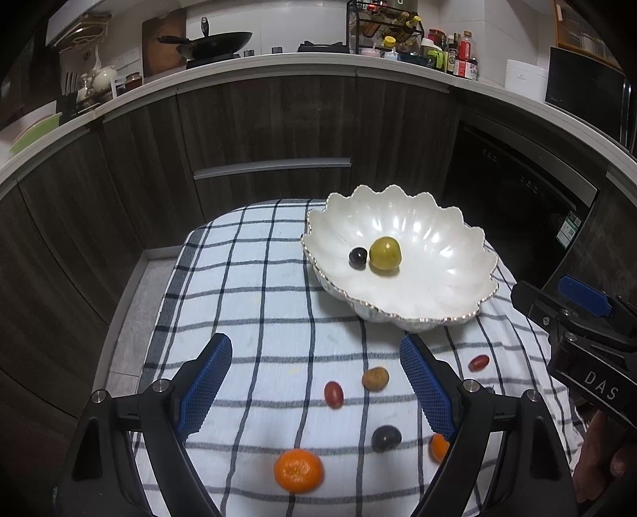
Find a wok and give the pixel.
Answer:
(207, 42)

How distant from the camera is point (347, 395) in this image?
23.4 cm

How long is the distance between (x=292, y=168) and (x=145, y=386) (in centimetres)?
79.7

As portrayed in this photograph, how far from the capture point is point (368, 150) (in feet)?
2.618

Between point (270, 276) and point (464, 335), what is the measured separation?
0.937ft

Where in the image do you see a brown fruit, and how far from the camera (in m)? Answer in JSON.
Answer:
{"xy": [375, 378], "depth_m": 0.227}

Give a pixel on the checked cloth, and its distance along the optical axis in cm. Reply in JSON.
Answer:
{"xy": [247, 302], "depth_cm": 31.7}

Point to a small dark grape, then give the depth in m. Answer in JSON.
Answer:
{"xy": [357, 257], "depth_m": 0.344}

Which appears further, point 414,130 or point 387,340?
point 414,130

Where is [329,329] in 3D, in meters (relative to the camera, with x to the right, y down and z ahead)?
(0.017, 0.072, 0.292)

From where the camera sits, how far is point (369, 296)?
32.0 cm

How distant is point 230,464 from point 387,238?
1.111 feet

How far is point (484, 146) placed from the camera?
576 mm

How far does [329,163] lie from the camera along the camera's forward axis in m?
0.823

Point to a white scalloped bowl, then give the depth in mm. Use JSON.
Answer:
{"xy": [438, 278], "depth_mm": 340}

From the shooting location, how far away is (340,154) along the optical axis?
805mm

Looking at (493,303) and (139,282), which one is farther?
(139,282)

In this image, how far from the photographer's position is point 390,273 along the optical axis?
348 millimetres

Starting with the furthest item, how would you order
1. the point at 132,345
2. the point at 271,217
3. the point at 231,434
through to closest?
the point at 132,345 → the point at 271,217 → the point at 231,434

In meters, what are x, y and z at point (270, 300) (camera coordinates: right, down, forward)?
(-0.060, 0.041, 0.321)

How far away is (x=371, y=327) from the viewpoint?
29.5 centimetres

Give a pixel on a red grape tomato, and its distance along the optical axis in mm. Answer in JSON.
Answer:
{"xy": [333, 394], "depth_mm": 222}
